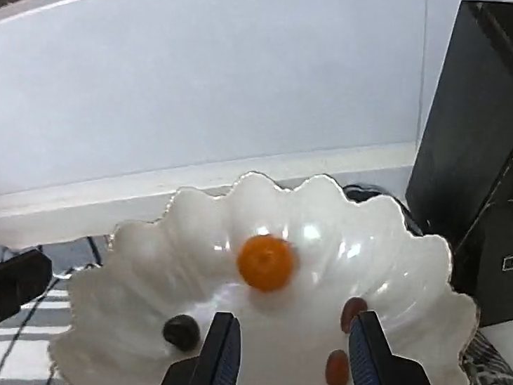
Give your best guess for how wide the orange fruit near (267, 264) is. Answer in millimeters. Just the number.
46

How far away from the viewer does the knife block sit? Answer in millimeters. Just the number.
242

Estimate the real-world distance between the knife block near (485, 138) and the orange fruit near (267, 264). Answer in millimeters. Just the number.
190

